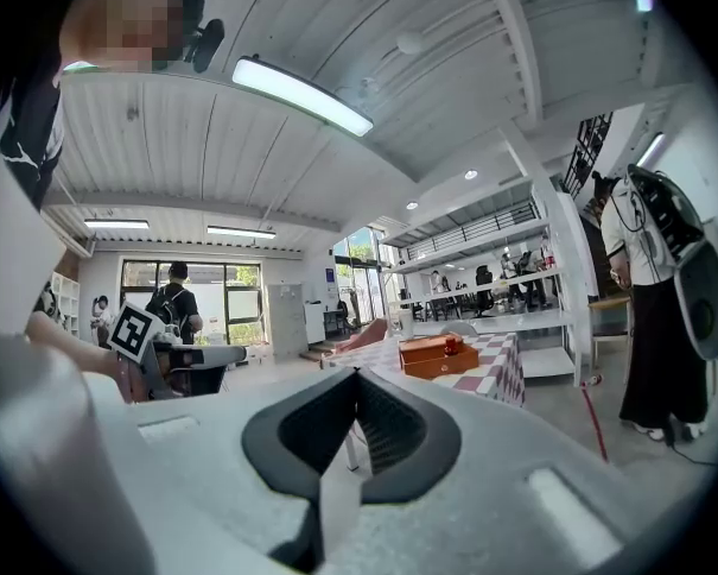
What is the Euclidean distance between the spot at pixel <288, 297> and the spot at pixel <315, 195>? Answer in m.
Looks like 2.644 meters.
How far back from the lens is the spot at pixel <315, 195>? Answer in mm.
It's 2656 millimeters away.
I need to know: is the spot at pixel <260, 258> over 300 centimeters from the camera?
yes
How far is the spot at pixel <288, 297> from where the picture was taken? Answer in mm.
Looks like 4347 millimeters.
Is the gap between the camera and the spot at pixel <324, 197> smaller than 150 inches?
yes
